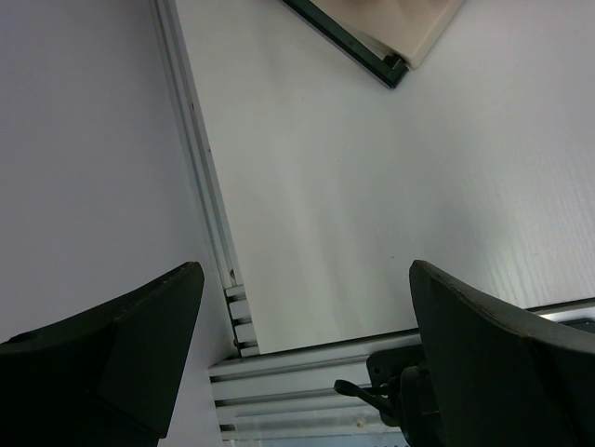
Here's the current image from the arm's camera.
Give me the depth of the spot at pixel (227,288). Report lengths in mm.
About 474 millimeters.
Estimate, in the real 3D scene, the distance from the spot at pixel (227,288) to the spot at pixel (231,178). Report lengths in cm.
About 14.3 centimeters.
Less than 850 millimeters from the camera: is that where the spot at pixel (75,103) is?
Yes.
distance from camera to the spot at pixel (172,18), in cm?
About 50.7 centimeters.
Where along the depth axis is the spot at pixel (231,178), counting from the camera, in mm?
About 444 millimeters.
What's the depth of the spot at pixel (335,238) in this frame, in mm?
About 385 millimeters.
